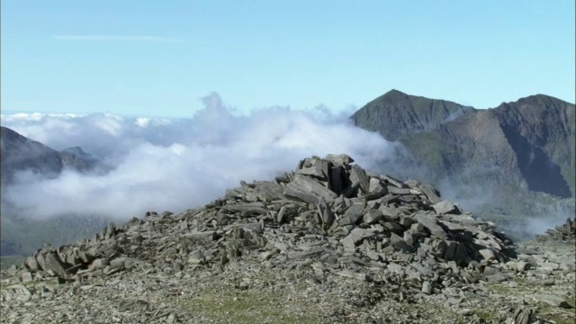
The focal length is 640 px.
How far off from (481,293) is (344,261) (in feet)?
25.8

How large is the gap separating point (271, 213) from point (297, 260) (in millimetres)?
7684

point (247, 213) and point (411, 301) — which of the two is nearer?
point (411, 301)

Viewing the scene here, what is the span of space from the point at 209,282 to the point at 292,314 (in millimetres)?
5882

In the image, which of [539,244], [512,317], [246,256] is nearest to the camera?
[512,317]

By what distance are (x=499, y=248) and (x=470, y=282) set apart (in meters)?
7.88

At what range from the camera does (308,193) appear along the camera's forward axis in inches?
1767

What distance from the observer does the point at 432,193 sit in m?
52.4

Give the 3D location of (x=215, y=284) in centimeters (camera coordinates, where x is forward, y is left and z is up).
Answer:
(3138, 352, -598)

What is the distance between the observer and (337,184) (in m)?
47.5

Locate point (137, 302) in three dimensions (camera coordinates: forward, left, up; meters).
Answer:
(30.05, 7.02, -6.56)

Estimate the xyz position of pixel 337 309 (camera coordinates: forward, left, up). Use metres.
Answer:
(28.36, -2.16, -6.47)

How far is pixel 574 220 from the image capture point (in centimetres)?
6309

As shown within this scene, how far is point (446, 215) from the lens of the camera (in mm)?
47094

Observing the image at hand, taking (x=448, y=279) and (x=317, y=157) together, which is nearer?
(x=448, y=279)

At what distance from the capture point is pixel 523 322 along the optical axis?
29.0 m

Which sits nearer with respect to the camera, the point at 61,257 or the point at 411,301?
the point at 411,301

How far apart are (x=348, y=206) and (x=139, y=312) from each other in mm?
17655

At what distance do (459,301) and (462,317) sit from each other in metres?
2.20

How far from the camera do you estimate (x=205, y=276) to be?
32906 mm

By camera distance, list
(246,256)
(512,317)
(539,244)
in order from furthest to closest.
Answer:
(539,244) > (246,256) > (512,317)

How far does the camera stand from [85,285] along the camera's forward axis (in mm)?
34281

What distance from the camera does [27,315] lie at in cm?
3011
